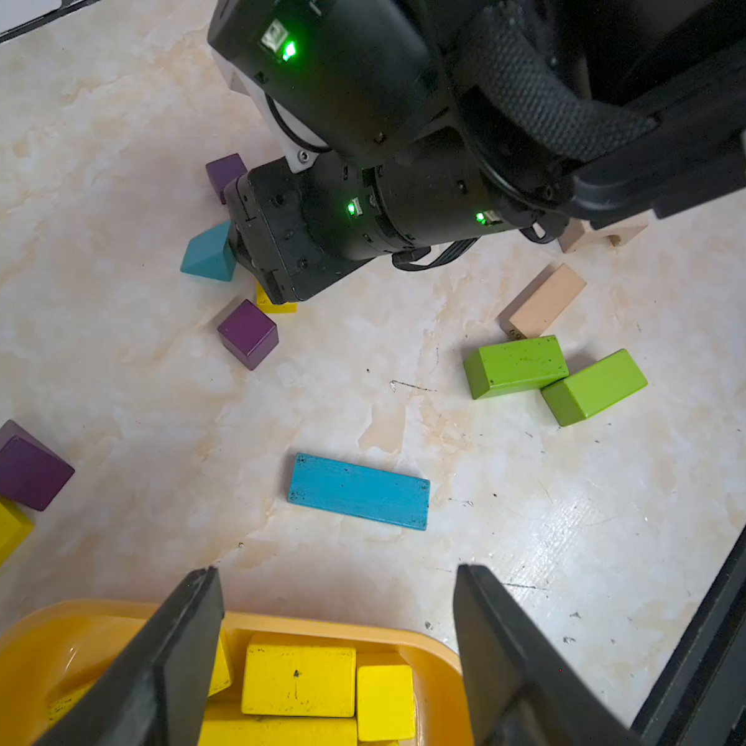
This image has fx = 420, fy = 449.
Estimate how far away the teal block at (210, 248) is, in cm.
30.5
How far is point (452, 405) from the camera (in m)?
0.31
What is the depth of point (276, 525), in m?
0.27
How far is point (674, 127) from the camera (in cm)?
10.0
